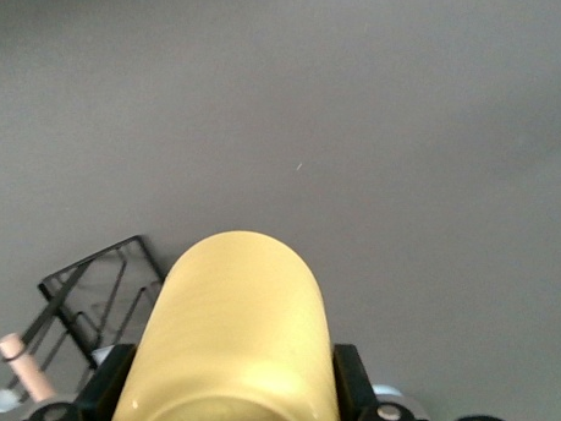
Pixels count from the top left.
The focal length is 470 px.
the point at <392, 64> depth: 0.467 m
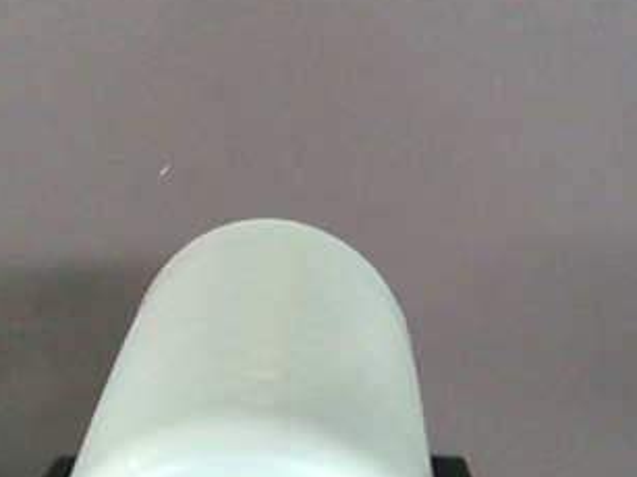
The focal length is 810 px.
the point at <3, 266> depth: 0.356 m
